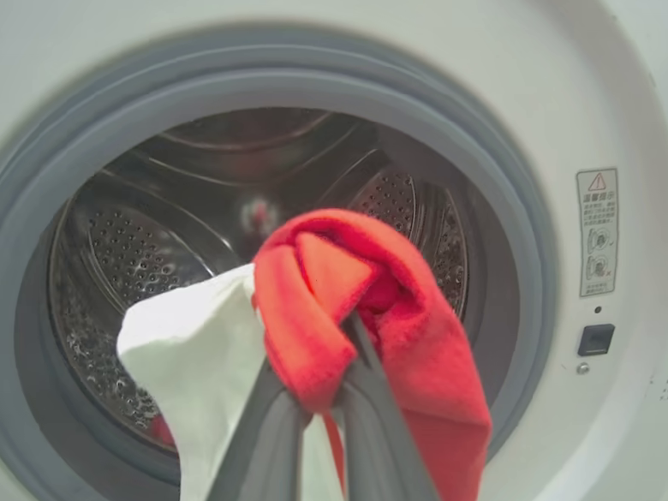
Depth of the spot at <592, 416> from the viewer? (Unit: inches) 11 inches.
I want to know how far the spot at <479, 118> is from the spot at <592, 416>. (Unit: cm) 21 centimetres.
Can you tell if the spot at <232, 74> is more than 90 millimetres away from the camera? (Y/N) Y.
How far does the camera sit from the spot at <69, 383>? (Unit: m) 0.24 metres.
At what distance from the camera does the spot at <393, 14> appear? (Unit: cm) 17 centimetres.
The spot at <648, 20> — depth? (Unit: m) 0.18 metres.
